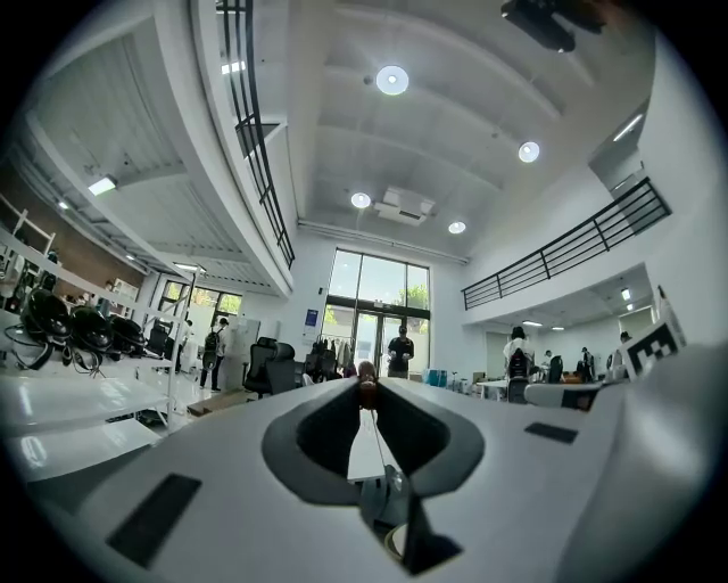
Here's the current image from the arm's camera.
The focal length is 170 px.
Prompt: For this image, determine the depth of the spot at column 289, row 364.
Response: 1.60 metres.

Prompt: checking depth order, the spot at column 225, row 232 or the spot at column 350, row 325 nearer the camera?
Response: The spot at column 225, row 232.

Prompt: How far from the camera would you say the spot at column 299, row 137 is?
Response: 2.96 metres.

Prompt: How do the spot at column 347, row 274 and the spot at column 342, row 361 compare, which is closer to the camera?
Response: The spot at column 342, row 361.

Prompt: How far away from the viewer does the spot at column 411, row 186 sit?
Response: 4.46 metres.

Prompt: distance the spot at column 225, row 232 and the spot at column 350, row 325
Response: 3.71 metres.

